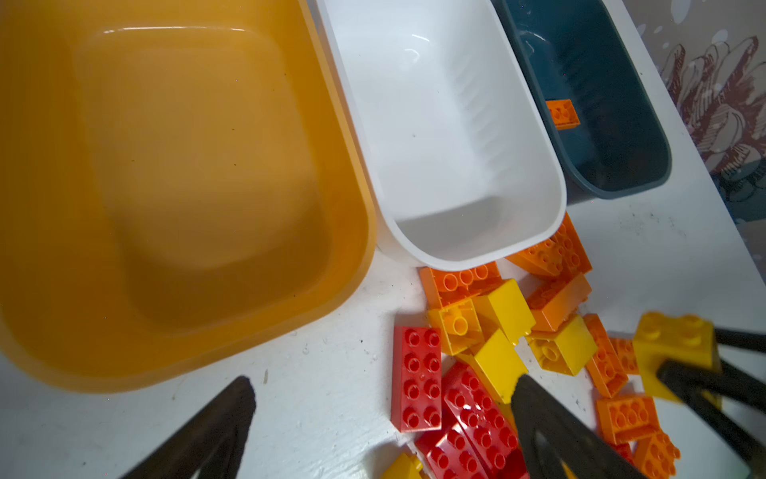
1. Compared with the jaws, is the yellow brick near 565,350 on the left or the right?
right
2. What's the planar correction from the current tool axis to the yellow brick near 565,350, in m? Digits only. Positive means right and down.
[0.151, 0.091]
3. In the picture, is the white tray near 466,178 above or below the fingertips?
above
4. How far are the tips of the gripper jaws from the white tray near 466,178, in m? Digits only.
0.216
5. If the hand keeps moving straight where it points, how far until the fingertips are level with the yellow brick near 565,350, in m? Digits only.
0.094
